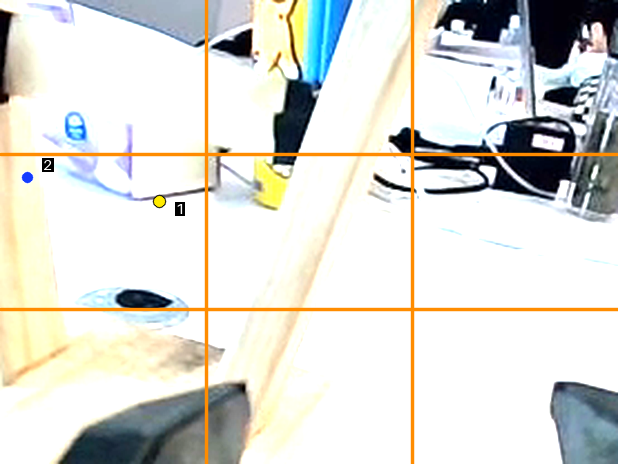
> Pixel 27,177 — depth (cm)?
25.5 centimetres
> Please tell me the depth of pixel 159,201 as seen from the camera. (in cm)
56.0 centimetres
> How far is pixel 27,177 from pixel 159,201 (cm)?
30.5 centimetres
